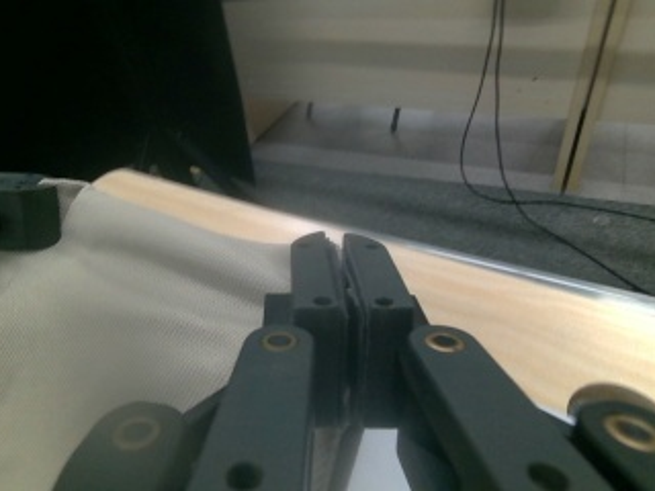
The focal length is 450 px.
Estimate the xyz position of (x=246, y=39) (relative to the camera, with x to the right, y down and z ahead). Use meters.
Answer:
(-0.264, -0.670, 1.427)

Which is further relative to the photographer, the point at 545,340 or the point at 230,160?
the point at 230,160

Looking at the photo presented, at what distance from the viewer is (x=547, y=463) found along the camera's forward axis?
4.9cm

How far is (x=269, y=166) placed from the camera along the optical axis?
1.74 m

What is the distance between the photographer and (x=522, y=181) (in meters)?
1.45

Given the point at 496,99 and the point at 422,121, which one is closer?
the point at 496,99

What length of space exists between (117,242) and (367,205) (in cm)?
133.4

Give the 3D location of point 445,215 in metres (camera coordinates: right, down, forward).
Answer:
(0.354, -0.090, 1.381)

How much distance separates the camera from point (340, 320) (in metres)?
0.08

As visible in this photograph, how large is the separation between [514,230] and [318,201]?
2.008 feet

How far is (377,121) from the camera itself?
1.86 metres

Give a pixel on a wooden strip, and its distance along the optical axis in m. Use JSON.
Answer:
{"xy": [516, 307], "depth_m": 0.309}

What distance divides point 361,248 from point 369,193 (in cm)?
142.8

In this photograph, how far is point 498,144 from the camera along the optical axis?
1580 mm

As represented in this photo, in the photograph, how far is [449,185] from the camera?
1487mm

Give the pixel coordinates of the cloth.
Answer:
(97, 328)

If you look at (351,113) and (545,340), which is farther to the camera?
(351,113)

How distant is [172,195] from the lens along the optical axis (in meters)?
0.47

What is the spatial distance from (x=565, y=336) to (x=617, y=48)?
42.96 inches
